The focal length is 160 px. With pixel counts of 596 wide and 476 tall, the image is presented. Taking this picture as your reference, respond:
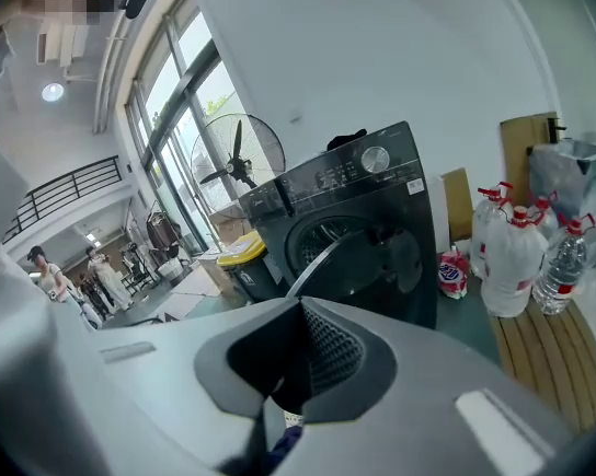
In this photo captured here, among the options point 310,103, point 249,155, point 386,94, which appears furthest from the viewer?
point 249,155

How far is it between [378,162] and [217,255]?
1486 millimetres

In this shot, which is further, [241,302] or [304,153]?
[241,302]

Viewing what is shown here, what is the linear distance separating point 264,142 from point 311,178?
2.904ft

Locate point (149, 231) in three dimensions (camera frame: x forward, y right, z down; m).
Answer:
(2.917, -3.213, -0.060)

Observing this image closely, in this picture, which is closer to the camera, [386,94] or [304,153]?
[386,94]

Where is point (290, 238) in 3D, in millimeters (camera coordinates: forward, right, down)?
(603, -26, 0)

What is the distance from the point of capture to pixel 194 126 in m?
1.883

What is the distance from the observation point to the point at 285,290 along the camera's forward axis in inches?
44.22

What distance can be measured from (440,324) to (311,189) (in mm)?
866

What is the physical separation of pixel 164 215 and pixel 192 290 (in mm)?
2159

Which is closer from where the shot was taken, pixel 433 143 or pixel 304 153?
pixel 433 143

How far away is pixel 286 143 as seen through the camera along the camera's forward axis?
3.933ft

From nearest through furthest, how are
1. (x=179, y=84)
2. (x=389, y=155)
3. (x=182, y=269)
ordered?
(x=389, y=155), (x=179, y=84), (x=182, y=269)

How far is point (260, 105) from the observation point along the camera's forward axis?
3.605 ft

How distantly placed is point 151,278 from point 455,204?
5597 millimetres

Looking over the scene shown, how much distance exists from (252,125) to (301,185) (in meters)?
0.922

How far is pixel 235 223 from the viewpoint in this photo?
1.679m

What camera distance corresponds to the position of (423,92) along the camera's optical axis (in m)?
0.627

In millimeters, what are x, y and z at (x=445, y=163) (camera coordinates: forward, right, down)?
(793, 967, -462)

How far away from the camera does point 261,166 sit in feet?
3.994

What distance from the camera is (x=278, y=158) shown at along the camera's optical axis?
1.080 m

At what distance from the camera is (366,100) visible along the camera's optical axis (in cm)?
80.3
